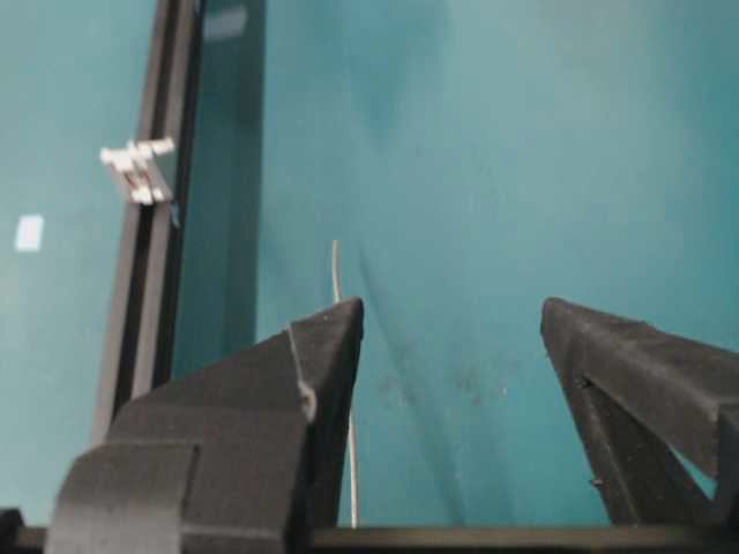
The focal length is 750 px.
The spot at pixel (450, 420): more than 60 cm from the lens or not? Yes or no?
No.
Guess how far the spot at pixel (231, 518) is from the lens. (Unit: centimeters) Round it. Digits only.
7
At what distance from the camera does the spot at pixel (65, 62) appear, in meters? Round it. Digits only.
0.40
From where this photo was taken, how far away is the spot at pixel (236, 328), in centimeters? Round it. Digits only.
31
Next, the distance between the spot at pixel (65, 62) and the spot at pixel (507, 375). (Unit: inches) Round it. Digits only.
11
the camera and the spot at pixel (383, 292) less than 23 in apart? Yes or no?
Yes.
